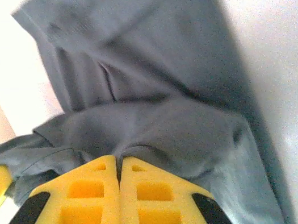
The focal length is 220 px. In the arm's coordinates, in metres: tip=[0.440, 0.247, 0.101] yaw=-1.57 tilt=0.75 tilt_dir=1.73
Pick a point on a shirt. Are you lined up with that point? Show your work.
Shirt: at (164, 127)
Where the gripper would land, going straight down: (196, 98)
Error right in the picture ≈ -0.004 m
Error up in the picture ≈ -0.009 m
Picture right, in the arm's axes = (cos(yaw), sin(yaw)) = (cos(-1.57), sin(-1.57)) = (0.001, -1.000)
Picture up, in the arm's axes = (-sin(yaw), cos(yaw)) = (1.000, 0.001)
Move = error right × picture right + error up × picture up = -0.004 × (0.001, -1.000) + (-0.009) × (1.000, 0.001) = (-0.009, 0.004) m
Target = tip + move = (0.440, 0.247) + (-0.009, 0.004) = (0.431, 0.251) m
Distance to move = √((-0.009)² + 0.004²) = 0.010 m
Lined up (within 0.02 m)? 0.010 < 0.02, so yes
